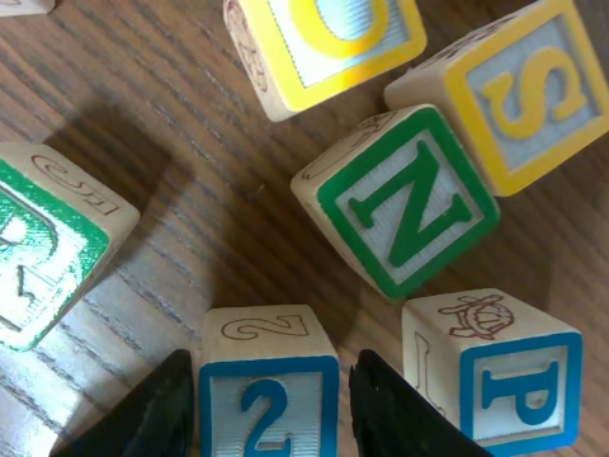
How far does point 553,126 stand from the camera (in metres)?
0.087

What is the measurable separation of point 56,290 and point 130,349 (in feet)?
0.135

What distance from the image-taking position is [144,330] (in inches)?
4.26

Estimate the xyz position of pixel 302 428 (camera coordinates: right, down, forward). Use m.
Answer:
(-0.001, 0.040, 0.083)

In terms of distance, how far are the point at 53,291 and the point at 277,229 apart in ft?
0.182

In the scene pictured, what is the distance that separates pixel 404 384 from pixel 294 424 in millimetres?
23

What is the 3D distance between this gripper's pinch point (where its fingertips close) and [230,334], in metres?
0.013

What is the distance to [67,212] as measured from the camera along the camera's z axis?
2.82 inches

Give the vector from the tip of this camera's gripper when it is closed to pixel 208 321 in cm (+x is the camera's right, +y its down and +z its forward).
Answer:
(-1.5, -1.0, 0.7)

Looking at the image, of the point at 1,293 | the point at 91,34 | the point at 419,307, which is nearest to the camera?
the point at 1,293

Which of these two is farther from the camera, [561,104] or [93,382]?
[93,382]

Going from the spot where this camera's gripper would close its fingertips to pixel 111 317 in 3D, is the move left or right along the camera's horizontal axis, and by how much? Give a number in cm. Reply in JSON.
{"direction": "left", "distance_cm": 4.3}

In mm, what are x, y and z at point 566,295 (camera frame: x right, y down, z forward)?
(80, 20, 132)

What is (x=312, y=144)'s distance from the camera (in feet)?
0.355

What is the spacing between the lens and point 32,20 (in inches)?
3.55

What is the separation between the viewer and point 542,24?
83mm

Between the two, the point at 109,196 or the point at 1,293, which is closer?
the point at 1,293

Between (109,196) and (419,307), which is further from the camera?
(419,307)

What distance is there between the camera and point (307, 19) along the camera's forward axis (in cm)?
7.4

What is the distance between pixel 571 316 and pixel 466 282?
0.038 meters

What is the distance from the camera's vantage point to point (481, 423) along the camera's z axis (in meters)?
0.097

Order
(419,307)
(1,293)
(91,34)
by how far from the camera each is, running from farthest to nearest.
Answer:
1. (419,307)
2. (91,34)
3. (1,293)

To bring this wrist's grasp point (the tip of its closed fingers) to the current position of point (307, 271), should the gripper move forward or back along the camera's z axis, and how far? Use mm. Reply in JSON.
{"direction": "forward", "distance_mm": 19}

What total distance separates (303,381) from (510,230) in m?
0.079

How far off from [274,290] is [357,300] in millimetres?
24

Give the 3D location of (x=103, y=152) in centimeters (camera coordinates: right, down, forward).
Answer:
(-5.0, -1.9, 9.8)

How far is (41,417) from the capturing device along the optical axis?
10.7 cm
